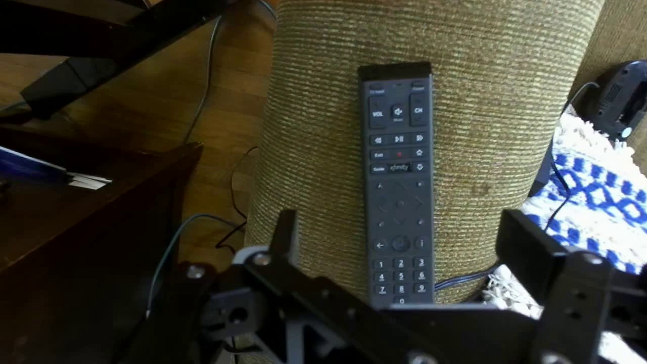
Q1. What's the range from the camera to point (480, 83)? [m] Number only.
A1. 0.24

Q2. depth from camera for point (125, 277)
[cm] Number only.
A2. 67

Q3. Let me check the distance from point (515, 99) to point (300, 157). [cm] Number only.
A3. 15

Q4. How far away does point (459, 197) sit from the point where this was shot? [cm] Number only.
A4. 27

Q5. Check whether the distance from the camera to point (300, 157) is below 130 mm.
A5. no

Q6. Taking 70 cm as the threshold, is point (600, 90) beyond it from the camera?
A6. no

